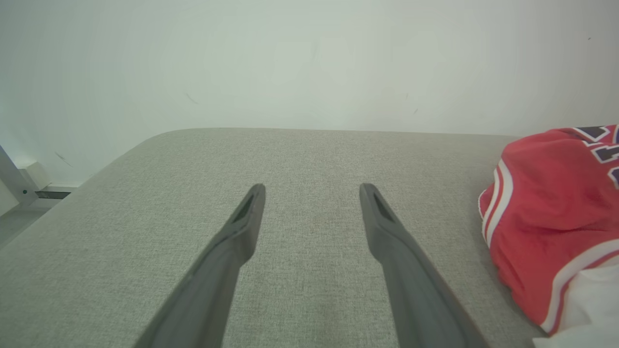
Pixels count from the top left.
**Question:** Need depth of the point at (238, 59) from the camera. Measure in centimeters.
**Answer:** Close to 55.1cm.

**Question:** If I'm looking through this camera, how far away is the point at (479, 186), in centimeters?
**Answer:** 29.1cm, roughly.

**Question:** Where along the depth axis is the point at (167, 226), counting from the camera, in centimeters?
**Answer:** Roughly 23.3cm.

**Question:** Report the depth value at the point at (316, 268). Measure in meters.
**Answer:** It's roughly 0.197m from the lens.

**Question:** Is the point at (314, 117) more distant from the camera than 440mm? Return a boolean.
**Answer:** true

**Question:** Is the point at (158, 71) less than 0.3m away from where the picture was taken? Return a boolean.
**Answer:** false

